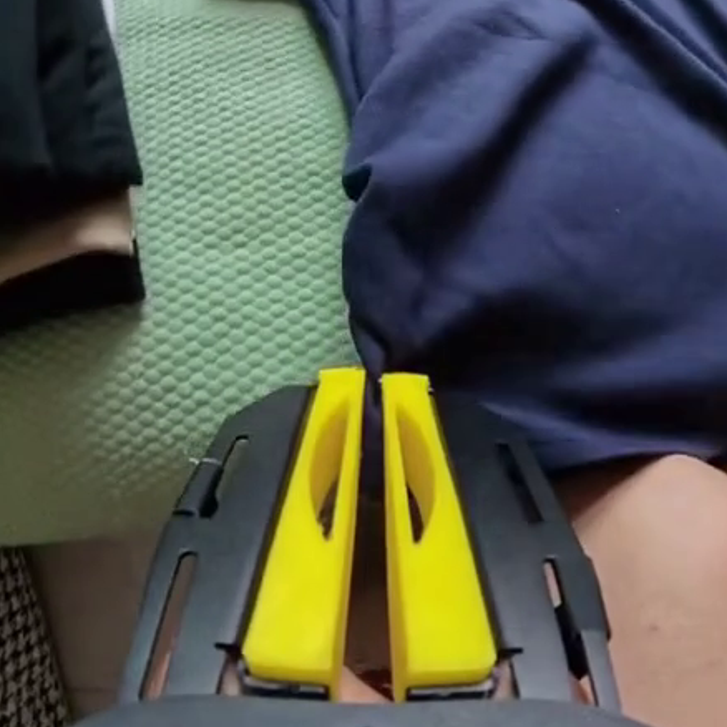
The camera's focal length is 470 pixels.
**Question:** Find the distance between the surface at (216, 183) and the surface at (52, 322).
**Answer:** ~0.115 m

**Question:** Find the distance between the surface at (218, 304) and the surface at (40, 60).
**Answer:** ~0.147 m

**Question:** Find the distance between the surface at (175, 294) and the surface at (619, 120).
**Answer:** ~0.302 m

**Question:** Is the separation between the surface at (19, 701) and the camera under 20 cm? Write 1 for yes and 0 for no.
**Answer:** 0

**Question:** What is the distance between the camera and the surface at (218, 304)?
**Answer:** ~0.232 m

